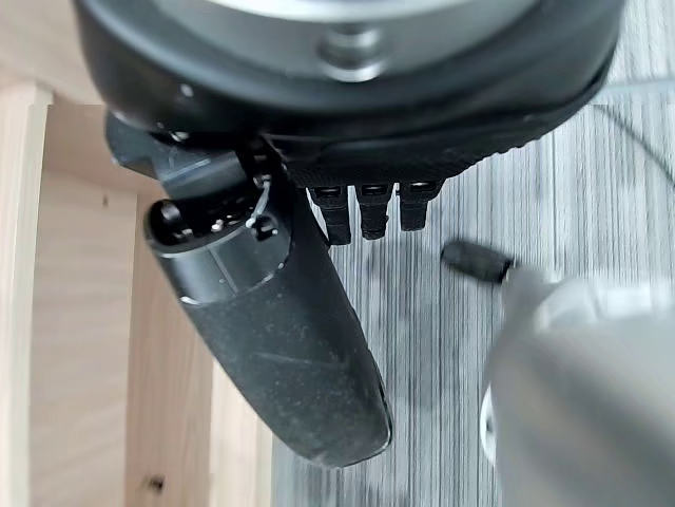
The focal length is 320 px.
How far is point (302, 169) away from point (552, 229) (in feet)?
1.98

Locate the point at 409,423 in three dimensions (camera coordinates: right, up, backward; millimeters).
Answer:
(140, -296, -595)

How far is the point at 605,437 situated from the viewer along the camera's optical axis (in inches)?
5.32

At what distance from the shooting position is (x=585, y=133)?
1.750 feet

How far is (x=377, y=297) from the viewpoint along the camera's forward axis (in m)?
0.63

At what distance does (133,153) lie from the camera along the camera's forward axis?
0.202ft

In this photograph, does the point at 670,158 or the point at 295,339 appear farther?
the point at 670,158

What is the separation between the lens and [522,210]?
554 millimetres

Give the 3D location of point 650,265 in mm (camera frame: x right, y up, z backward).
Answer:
(488, -3, -489)

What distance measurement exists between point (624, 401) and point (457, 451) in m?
0.51

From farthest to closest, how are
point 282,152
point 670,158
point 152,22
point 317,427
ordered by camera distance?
point 670,158
point 317,427
point 282,152
point 152,22

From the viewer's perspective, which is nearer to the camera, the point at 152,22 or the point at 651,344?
the point at 152,22

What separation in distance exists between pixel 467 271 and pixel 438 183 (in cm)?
51.1

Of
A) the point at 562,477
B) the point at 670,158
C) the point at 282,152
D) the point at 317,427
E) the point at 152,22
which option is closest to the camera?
the point at 152,22

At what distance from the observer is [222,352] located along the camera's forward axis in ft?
0.23

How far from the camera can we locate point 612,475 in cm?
12.5

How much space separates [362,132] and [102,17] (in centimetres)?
3.9

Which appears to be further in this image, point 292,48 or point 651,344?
point 651,344

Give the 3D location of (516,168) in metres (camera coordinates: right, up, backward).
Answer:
(0.319, 0.168, -0.561)

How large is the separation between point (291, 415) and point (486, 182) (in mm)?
597

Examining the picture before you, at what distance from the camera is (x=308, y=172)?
7.1cm

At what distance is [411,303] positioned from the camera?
0.60 m

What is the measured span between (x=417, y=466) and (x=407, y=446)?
0.04 m
